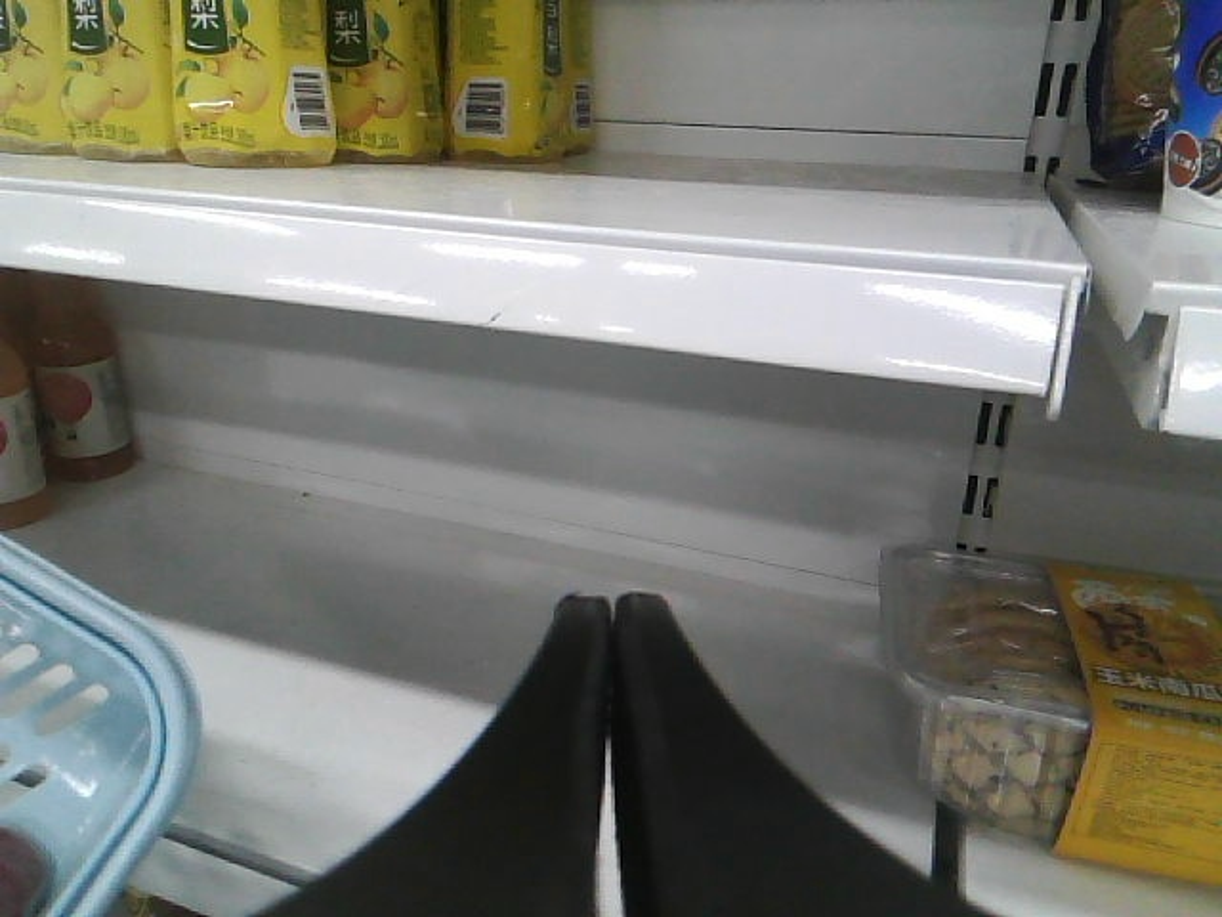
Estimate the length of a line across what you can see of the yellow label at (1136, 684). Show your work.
Actual size ≈ 15.2 cm
Opposite edges: (1136, 574), (1136, 868)
Apparent size = 868 - 574 = 294 px
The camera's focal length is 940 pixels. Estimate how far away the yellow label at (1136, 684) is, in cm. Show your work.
Depth = focal length * actual size / apparent size = 940 * 15.2 / 294 = 48.6 cm
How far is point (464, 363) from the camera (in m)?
0.723
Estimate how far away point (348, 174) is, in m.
0.424
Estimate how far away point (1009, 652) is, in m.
0.452
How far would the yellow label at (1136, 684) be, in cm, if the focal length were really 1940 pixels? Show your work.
Depth = focal length * actual size / apparent size = 1940 * 15.2 / 294 = 100.3 cm
